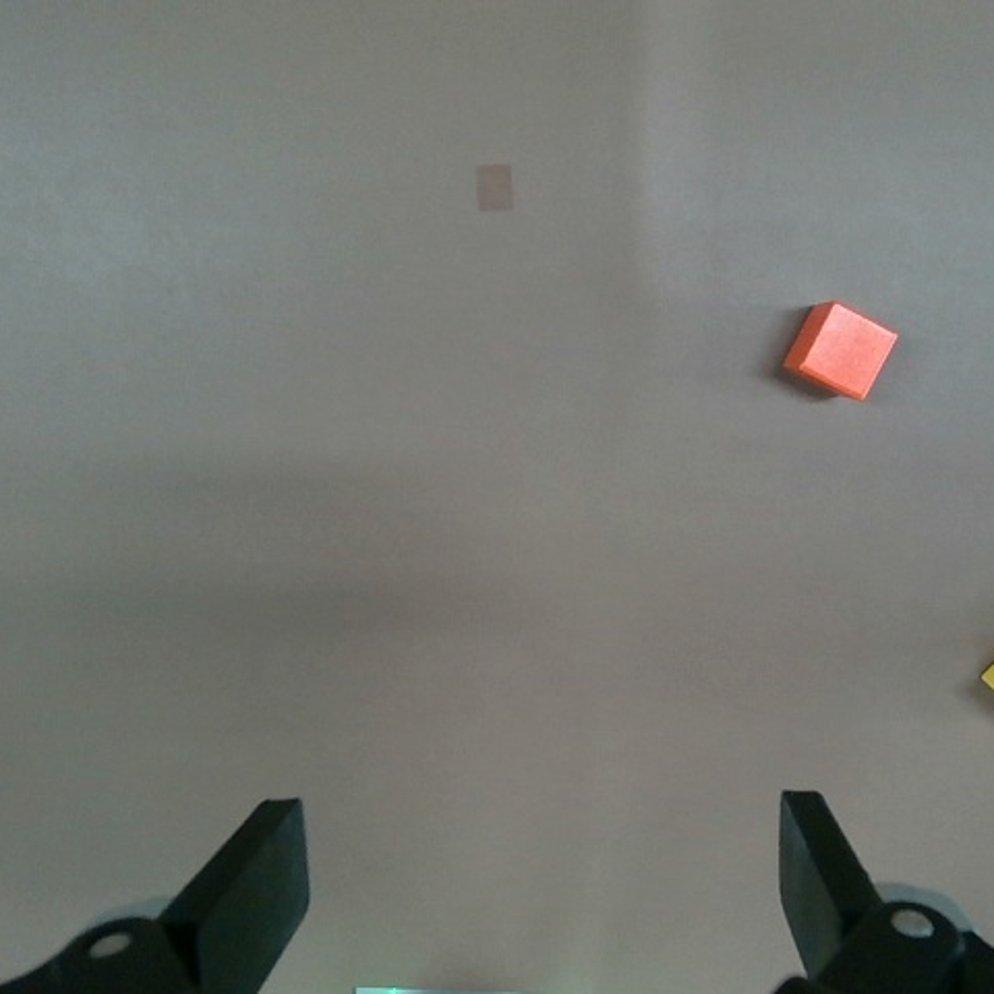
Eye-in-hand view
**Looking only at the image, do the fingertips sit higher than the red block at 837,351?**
No.

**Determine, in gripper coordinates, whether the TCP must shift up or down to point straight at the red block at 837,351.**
You'd move up.

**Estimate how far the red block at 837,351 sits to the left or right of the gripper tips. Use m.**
That's 0.165 m right.

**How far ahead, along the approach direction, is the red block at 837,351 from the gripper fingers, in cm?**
Approximately 37.0 cm.

